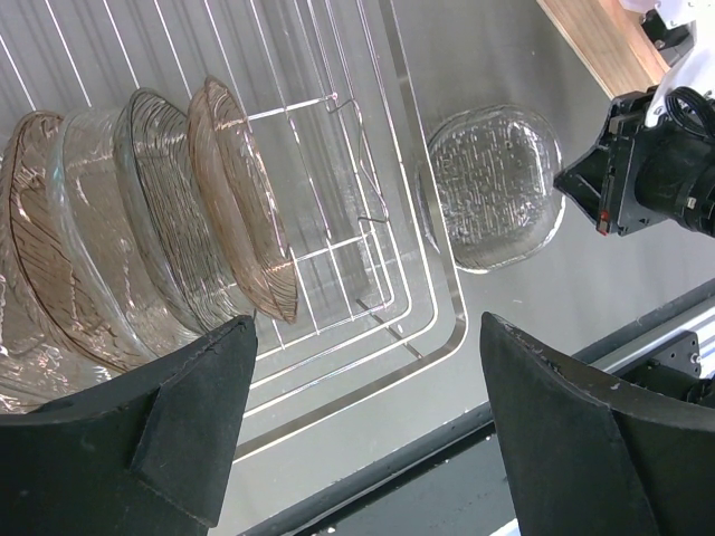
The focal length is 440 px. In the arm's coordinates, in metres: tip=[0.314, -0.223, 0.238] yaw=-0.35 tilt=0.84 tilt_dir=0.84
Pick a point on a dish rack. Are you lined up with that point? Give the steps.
Dish rack: at (321, 89)
Spot straight below the gripper: (263, 265)
Offset right in the image ~ 0.048 m
Offset up in the image ~ 0.140 m
Image right, in the arm's axes = (cos(yaw), sin(yaw)) = (cos(-0.35), sin(-0.35)) = (0.939, -0.343)
Image up, in the arm's axes = (-sin(yaw), cos(yaw)) = (0.343, 0.939)
Move = offset right * image right + offset up * image up = 0.048 * (0.939, -0.343) + 0.140 * (0.343, 0.939) = (0.093, 0.115) m
Goal = tip + move = (0.314, -0.223) + (0.093, 0.115) = (0.407, -0.108) m
Length of the move = sqrt(0.093**2 + 0.115**2) = 0.148 m
Lined up (within 0.02 m)? 0.148 >= 0.02, so no
